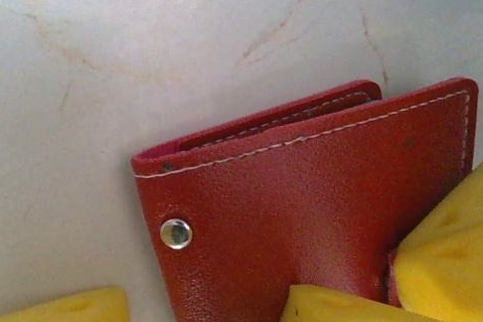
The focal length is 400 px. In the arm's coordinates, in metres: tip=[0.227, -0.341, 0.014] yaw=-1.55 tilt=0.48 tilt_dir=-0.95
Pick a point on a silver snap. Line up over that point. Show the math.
Silver snap: pixel (175, 233)
Going straight down, the gripper lands at: (204, 300)
Error right in the image ≈ -0.010 m
Error up in the image ≈ 0.020 m
Image right, in the arm's axes = (cos(yaw), sin(yaw)) = (cos(-1.55), sin(-1.55)) = (0.021, -1.000)
Image up, in the arm's axes = (-sin(yaw), cos(yaw)) = (1.000, 0.021)
Move = error right * image right + error up * image up = -0.010 * (0.021, -1.000) + 0.020 * (1.000, 0.021) = (0.020, 0.010) m
Goal = tip + move = (0.227, -0.341) + (0.020, 0.010) = (0.247, -0.331) m
Length of the move = sqrt(0.020^2 + 0.010^2) = 0.022 m
Lined up before the move (within 0.02 m)? 0.022 >= 0.02, so no
